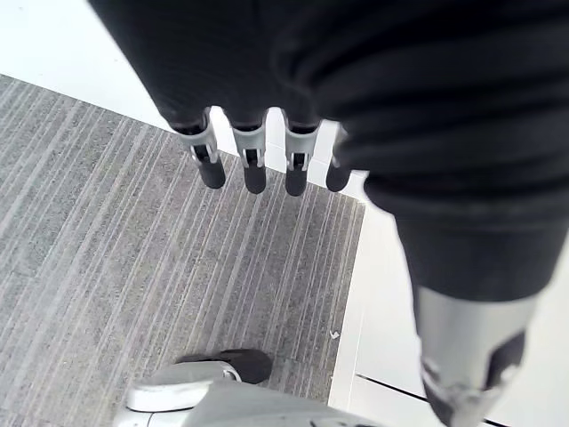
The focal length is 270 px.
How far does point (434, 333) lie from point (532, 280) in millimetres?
34

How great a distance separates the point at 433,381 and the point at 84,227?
27.14 inches

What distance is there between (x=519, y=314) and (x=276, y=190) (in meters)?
0.630

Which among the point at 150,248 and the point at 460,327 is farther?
the point at 150,248

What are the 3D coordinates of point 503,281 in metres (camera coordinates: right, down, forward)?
(0.059, 0.018, 0.076)

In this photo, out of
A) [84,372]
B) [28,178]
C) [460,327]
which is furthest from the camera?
[28,178]

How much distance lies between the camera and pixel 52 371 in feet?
1.647

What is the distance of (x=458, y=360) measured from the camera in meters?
0.097

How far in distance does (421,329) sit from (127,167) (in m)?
0.704

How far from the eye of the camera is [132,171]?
2.077 feet

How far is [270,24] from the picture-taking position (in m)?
0.063

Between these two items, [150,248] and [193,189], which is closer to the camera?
[150,248]

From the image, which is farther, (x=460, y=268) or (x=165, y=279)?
(x=165, y=279)

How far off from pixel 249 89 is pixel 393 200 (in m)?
0.053

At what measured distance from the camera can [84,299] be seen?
0.545m

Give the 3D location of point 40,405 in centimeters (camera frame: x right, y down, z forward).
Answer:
(-46.5, 34.9, 48.4)

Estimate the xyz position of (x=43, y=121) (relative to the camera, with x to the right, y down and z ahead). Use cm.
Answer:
(-57.3, -21.6, 61.9)

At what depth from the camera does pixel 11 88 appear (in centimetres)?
62.2

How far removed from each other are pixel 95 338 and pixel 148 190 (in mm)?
322

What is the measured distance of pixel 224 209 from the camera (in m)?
0.657

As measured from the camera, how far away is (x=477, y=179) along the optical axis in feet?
0.203

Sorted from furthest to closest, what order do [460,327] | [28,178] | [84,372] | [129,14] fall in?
1. [28,178]
2. [84,372]
3. [460,327]
4. [129,14]

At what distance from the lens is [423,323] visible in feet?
0.317
